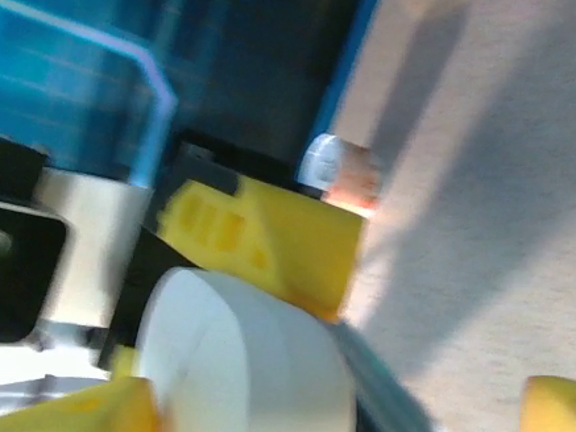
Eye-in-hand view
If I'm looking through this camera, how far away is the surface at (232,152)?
18 cm.

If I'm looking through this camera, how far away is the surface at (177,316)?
10 cm.

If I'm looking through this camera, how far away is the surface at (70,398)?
8 cm.

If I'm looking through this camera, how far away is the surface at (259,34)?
71 cm.

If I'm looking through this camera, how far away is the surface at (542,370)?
32 cm.

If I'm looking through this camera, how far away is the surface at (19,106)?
65 cm.

